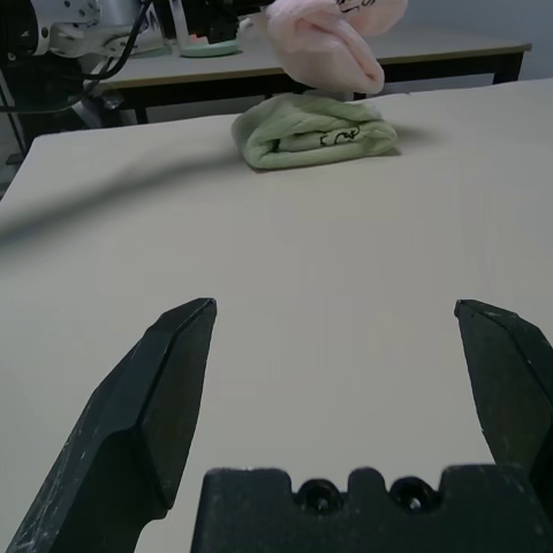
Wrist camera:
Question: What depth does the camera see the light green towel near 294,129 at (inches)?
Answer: about 19.2 inches

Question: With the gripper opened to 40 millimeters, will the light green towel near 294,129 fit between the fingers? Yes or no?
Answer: no

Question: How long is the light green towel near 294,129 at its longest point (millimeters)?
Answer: about 169 millimeters

